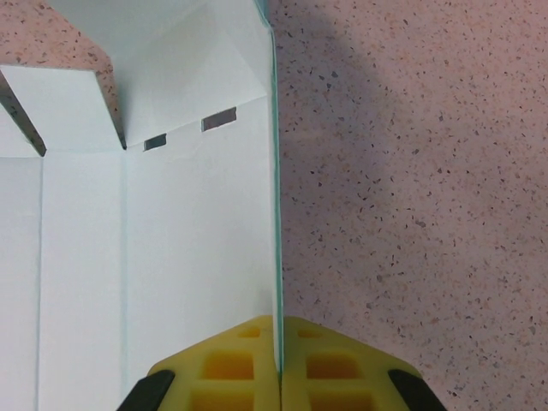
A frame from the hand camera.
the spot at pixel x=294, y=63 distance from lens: 20.9 cm
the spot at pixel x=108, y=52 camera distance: 17.2 cm
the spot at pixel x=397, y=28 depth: 22.8 cm
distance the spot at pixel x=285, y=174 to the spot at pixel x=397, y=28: 13.3 cm
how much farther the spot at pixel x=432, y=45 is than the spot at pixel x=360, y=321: 3.7 cm
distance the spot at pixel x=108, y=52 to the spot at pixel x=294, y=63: 10.6 cm
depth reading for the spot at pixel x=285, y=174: 19.8 cm
